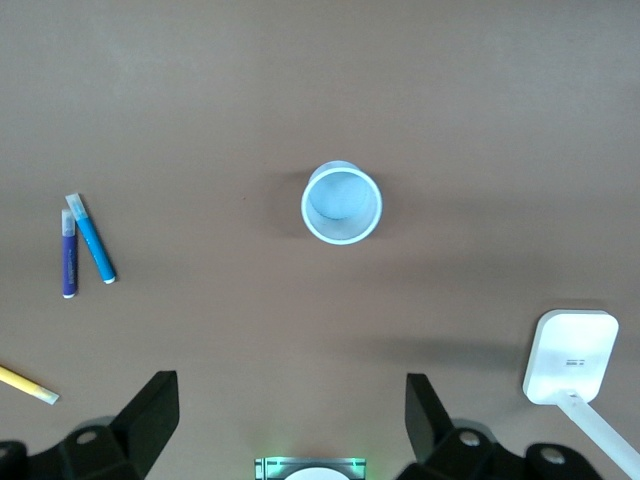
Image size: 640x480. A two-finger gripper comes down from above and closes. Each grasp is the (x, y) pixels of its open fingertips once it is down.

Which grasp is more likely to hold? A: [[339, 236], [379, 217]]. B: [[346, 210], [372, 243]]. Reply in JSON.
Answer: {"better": "B", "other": "finger_hits_object"}

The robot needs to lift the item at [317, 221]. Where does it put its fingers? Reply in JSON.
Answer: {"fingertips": [[295, 213], [318, 207]]}

